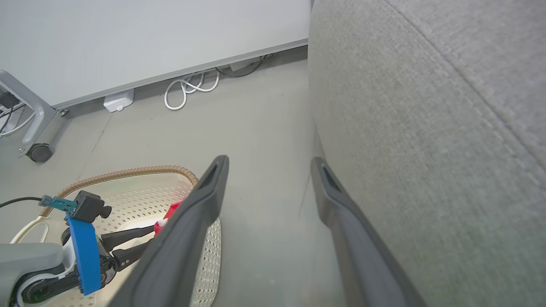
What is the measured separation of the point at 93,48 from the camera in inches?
21.88

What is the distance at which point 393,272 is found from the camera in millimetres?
54

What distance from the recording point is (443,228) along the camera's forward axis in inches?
3.62

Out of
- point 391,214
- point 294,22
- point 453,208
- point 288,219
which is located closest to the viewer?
point 453,208

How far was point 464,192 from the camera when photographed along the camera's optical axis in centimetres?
8.6

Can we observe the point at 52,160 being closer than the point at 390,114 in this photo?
No

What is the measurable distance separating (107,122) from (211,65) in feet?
1.343

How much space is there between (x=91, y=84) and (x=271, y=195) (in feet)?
2.241

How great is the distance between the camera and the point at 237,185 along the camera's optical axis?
0.466 meters

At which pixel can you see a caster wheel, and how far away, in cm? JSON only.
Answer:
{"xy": [39, 152], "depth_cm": 62.1}

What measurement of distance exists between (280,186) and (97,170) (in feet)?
1.725

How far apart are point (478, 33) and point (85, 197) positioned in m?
0.372

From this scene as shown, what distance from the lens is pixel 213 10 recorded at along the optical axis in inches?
20.64

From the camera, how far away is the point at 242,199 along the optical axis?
17.47 inches

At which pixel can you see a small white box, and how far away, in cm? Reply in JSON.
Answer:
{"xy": [117, 102], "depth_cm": 70.8}

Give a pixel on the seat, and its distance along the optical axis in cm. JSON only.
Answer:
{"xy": [426, 107], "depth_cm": 10.6}

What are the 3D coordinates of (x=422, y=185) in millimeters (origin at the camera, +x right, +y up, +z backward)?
(78, -17, -104)

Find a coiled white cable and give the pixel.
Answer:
(187, 87)

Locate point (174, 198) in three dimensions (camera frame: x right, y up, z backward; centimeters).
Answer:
(-18.7, -9.1, -39.9)

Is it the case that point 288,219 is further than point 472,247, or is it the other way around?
point 288,219

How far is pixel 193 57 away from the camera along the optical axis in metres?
0.618
